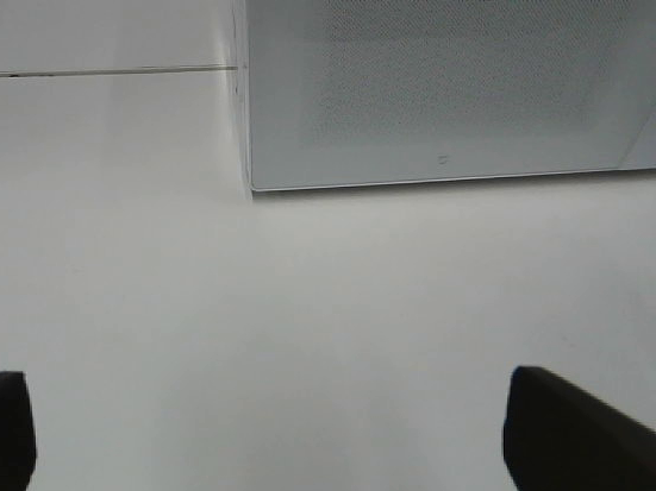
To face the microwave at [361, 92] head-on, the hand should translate 0.070 m right and 0.034 m up.
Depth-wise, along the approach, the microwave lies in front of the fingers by 0.343 m.
